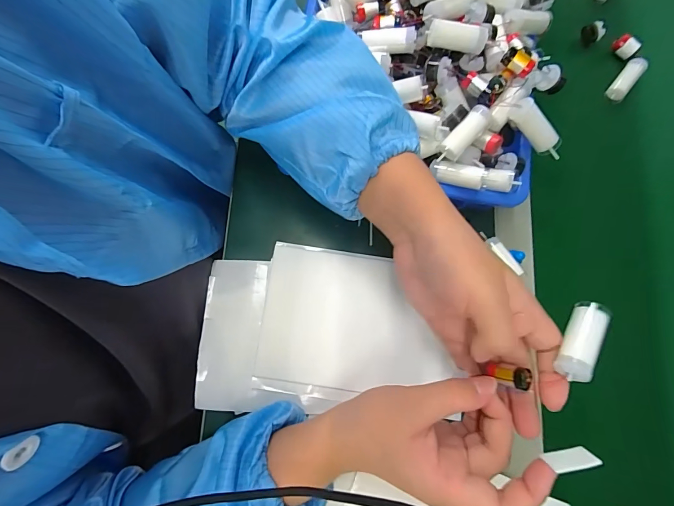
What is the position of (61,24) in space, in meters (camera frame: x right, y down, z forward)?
(-0.131, -0.108, 0.170)

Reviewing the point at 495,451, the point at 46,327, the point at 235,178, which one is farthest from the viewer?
the point at 235,178

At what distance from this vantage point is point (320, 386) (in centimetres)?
35.6

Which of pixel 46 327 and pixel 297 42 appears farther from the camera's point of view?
pixel 297 42

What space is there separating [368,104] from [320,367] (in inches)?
9.88

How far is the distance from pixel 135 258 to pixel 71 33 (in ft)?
0.435

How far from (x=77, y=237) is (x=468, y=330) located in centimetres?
26.6

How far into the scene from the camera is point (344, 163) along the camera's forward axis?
0.869ft

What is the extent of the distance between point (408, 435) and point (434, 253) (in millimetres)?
126

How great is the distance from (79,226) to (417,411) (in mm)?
245

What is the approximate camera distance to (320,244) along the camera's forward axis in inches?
15.17

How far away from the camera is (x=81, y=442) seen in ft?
0.841

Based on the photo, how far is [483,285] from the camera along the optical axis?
0.725ft

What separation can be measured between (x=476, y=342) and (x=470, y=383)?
39 millimetres

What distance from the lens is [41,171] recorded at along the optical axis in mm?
169

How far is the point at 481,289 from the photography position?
8.68 inches

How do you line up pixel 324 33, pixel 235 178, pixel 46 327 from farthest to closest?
pixel 235 178 → pixel 324 33 → pixel 46 327

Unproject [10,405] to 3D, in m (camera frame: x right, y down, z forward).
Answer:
(-0.180, 0.084, 0.198)

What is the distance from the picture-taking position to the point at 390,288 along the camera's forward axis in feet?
1.258

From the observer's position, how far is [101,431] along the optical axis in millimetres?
281

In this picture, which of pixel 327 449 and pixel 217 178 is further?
pixel 217 178

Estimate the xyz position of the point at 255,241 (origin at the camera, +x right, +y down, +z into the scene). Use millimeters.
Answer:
(-88, -12, 386)

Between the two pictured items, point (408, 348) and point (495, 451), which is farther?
point (408, 348)
